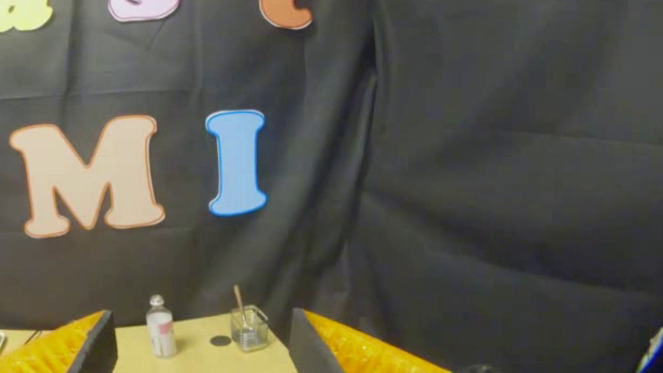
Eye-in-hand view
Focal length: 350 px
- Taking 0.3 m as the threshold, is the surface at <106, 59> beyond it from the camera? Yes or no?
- Yes.
